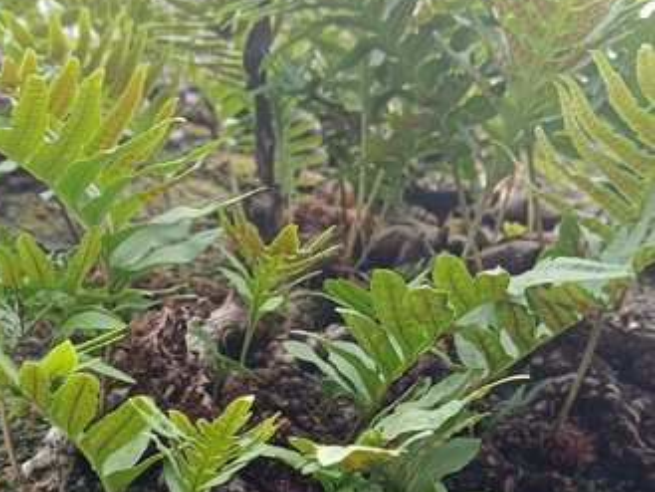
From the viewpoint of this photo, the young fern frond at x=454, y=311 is 37 cm away.
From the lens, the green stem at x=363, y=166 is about 55 cm away.
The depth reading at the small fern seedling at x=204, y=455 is 34 cm.
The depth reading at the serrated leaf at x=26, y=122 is 39 cm.
